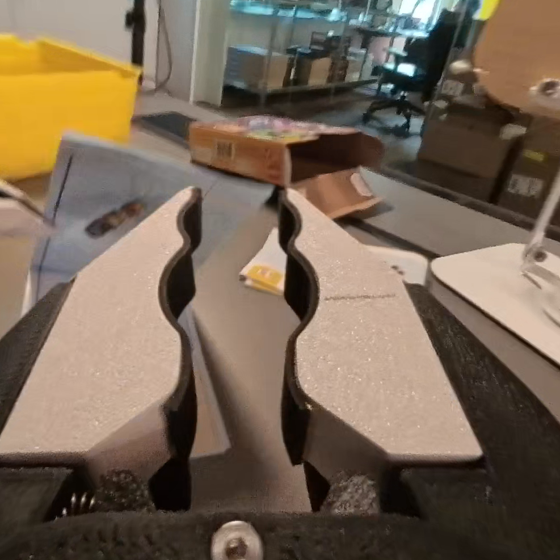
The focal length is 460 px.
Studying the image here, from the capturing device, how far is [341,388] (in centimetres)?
7.6

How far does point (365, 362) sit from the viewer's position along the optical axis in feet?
0.265

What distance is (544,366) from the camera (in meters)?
0.344

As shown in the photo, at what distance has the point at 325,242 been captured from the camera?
109 mm

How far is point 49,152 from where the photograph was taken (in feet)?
1.442

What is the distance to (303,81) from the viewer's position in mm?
4217

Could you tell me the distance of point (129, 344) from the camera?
0.265 ft

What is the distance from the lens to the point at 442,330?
0.288ft

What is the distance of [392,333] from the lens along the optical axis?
87 millimetres

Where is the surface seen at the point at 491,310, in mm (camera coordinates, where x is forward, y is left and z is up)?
(384, -165, -20)

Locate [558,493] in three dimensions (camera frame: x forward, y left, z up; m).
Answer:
(0.065, -0.035, -0.027)
